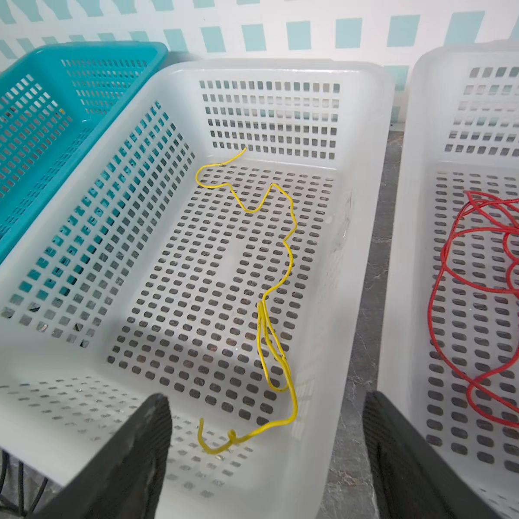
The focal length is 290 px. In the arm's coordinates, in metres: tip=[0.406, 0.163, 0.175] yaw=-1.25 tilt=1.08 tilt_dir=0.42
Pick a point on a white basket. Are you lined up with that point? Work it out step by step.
White basket: at (183, 260)
Where the gripper would land if lowered vertically: (299, 442)
Gap right in the picture ≈ -0.116 m
Gap up in the picture ≈ 0.161 m
Picture right, in the arm's axes = (cos(yaw), sin(yaw)) = (cos(-1.25), sin(-1.25)) = (0.315, -0.949)
Picture up, in the arm's axes = (-sin(yaw), cos(yaw)) = (0.949, 0.315)
Move = gap right × picture right + gap up × picture up = -0.116 × (0.315, -0.949) + 0.161 × (0.949, 0.315) = (0.116, 0.161) m
New position = tip + move = (0.406, 0.163) + (0.116, 0.161) = (0.522, 0.324) m
Distance to move = √(0.116² + 0.161²) = 0.198 m
Lined up (within 0.02 m)? 0.198 ≥ 0.02, so no
